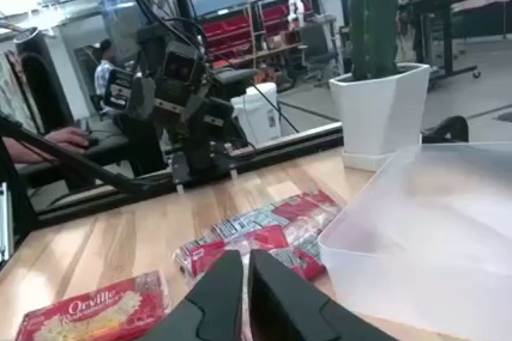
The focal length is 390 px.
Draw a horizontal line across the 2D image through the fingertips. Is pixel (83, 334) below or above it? below
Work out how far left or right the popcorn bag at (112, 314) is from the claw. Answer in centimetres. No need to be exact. 11cm to the left
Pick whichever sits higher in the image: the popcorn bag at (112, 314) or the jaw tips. the jaw tips
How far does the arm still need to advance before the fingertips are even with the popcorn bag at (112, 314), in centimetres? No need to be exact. 24cm
